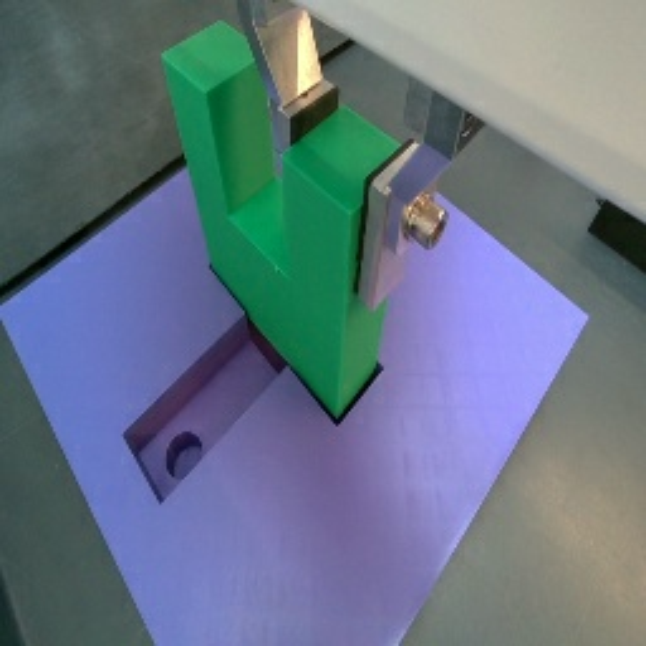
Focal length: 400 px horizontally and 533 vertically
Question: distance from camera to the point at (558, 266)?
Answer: 11.6 inches

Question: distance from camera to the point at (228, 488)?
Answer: 6.9 inches

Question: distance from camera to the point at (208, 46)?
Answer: 6.2 inches

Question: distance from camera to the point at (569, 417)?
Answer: 9.6 inches

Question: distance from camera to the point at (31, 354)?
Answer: 8.0 inches

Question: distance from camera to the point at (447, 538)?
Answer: 6.5 inches

